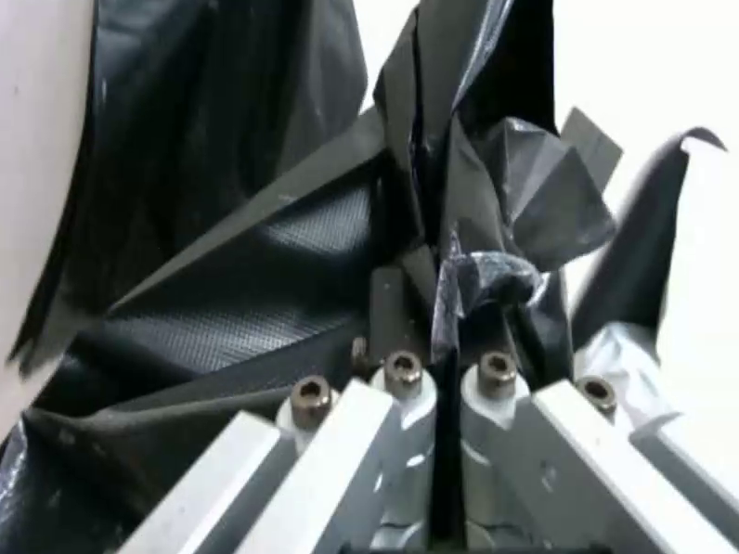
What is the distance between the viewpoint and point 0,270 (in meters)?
0.392

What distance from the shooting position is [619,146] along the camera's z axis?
2.501 ft

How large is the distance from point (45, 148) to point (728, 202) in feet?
3.309

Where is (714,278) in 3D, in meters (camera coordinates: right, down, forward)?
(0.646, 0.003, 0.827)

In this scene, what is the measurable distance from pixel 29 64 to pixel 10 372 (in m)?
0.221

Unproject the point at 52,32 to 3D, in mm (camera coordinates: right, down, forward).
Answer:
(-241, -140, 345)

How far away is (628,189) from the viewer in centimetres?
84.1

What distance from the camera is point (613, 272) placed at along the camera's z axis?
89.6 cm

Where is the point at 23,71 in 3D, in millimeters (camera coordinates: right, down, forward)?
(-264, -118, 347)

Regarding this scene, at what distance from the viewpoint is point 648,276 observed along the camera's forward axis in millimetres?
890

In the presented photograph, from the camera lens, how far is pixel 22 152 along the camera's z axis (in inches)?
14.44

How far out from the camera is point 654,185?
84.3 centimetres

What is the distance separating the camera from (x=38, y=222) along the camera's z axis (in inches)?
15.50

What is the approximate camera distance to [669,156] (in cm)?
82.9
